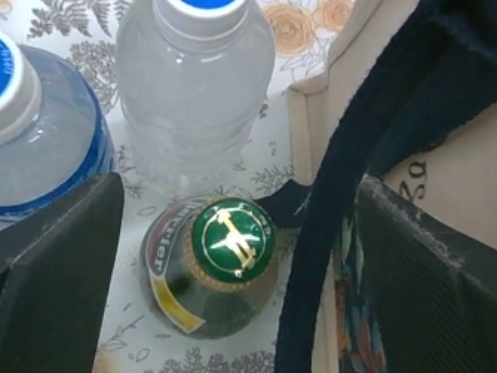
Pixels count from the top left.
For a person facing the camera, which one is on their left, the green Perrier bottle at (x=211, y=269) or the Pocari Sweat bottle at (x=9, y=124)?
The green Perrier bottle
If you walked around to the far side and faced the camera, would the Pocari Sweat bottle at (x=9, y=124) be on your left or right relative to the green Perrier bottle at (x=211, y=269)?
Right
